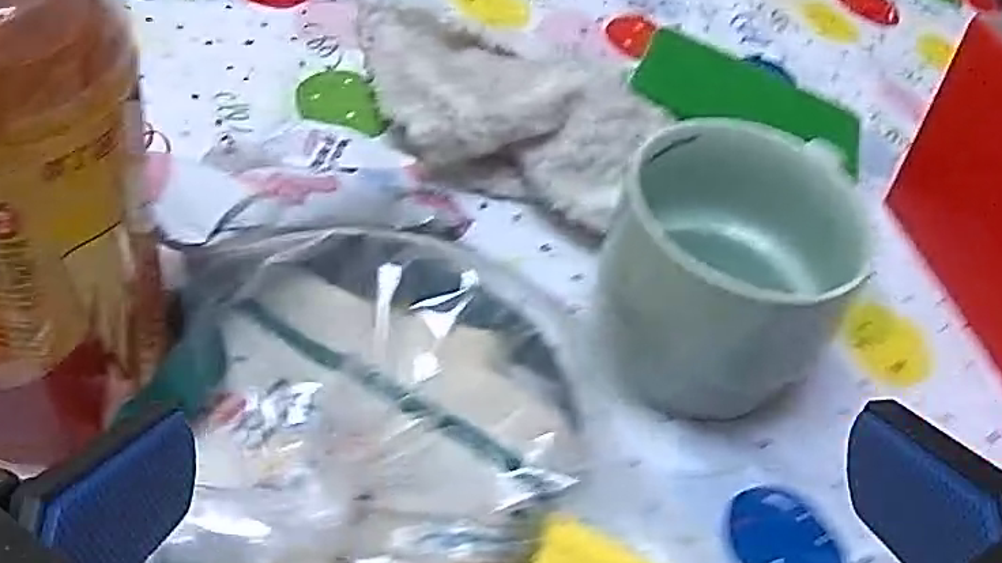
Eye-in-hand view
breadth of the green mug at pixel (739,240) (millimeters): 75
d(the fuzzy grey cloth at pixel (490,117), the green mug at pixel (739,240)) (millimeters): 103
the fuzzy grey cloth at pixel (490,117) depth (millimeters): 383
